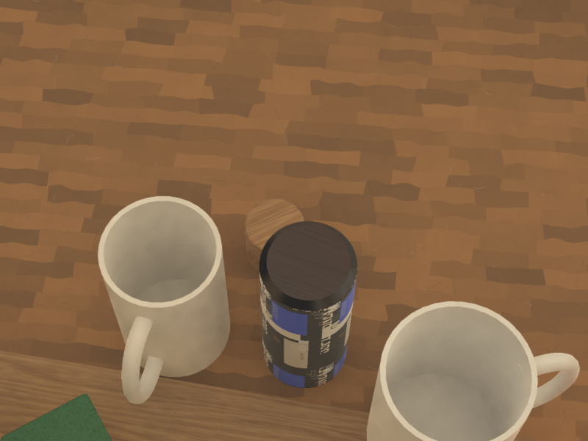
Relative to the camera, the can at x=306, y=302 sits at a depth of 620 mm.
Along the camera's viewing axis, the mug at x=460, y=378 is 730 mm out.
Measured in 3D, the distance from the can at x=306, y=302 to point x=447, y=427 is 157 mm.
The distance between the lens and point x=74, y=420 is 686 mm.
